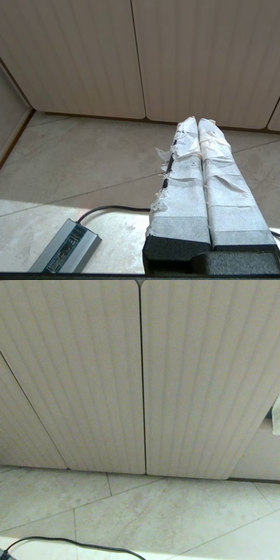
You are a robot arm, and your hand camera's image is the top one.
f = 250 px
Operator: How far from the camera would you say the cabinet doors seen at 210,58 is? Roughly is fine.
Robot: From the lens, the cabinet doors seen at 210,58 are about 675 millimetres away.
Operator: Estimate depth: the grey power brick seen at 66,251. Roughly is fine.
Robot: The depth of the grey power brick seen at 66,251 is 689 millimetres.
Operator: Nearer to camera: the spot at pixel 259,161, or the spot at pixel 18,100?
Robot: Between the spot at pixel 18,100 and the spot at pixel 259,161, the nearer to the camera turns out to be the spot at pixel 259,161.
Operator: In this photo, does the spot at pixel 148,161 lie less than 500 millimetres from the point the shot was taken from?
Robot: No
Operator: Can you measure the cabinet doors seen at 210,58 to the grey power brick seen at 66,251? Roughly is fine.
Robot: As the crow flies, the cabinet doors seen at 210,58 to the grey power brick seen at 66,251 is 641 millimetres.
